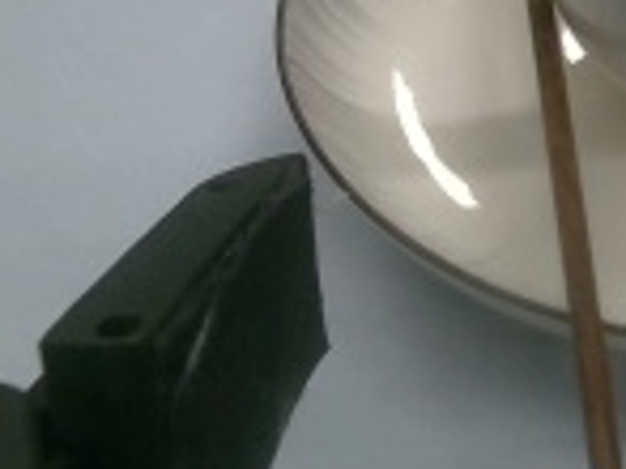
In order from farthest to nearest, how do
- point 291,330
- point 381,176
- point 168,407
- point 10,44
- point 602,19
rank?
point 10,44, point 381,176, point 602,19, point 291,330, point 168,407

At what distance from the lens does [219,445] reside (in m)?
0.080

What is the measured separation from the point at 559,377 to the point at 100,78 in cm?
14.1

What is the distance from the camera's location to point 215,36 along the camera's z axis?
0.259 metres

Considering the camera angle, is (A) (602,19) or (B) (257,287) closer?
(B) (257,287)

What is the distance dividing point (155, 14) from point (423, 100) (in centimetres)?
8.4

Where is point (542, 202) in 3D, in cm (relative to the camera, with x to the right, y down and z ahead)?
(5.2, -0.7, 20.5)

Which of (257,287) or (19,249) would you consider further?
(19,249)

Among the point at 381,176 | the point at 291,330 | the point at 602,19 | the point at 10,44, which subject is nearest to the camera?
the point at 291,330

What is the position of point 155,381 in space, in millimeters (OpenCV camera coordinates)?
(-11, 10, 72)

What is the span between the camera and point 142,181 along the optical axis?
229 millimetres

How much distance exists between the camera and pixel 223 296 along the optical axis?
0.080 m

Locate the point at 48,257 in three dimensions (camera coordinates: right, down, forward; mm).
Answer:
(-54, 4, 218)

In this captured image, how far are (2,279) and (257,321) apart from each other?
0.465 feet

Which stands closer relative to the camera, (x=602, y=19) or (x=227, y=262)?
(x=227, y=262)

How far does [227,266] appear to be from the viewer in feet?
0.271

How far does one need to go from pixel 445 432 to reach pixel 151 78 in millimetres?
124

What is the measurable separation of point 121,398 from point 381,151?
146 mm

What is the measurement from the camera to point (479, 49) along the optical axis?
9.31 inches

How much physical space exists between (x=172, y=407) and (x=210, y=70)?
0.186 meters

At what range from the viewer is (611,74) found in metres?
0.188

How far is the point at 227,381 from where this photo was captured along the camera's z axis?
0.081 meters

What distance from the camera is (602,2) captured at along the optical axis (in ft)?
0.561
